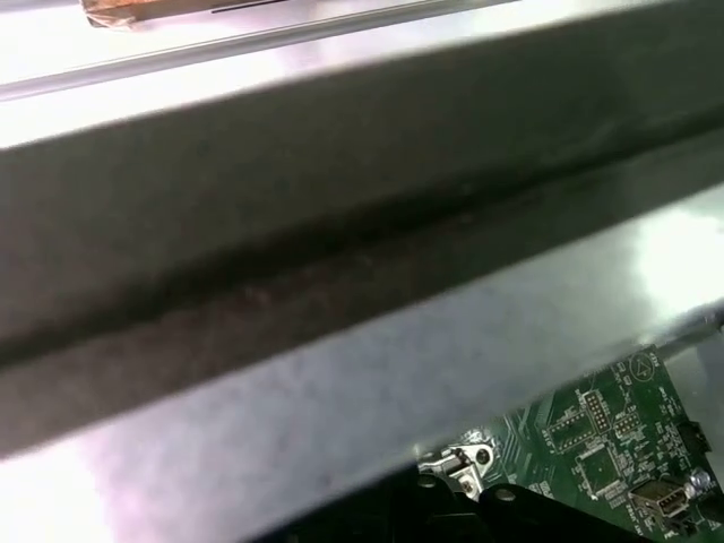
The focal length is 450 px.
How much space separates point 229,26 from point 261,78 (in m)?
0.029

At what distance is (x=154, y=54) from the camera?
7.73 inches

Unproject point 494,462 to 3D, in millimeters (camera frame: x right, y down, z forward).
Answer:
(52, 72, 174)

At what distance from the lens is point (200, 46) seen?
0.202 m

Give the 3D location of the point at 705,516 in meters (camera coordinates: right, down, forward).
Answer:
(0.145, 0.100, 0.186)

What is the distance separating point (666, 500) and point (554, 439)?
46 millimetres

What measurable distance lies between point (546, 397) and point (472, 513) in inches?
4.00

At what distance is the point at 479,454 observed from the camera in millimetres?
172

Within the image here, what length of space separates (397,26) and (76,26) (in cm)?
14.6

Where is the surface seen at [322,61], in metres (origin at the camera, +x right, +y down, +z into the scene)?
(-0.018, -0.103, 0.212)

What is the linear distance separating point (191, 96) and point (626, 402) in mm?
231

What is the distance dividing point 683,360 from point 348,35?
0.751ft

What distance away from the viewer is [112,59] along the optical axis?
0.192 meters

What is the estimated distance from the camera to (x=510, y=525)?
0.093 m

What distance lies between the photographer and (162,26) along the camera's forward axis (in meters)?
0.200

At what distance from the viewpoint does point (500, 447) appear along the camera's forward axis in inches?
6.90

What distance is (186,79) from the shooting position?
197mm

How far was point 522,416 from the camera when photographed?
17.9 centimetres
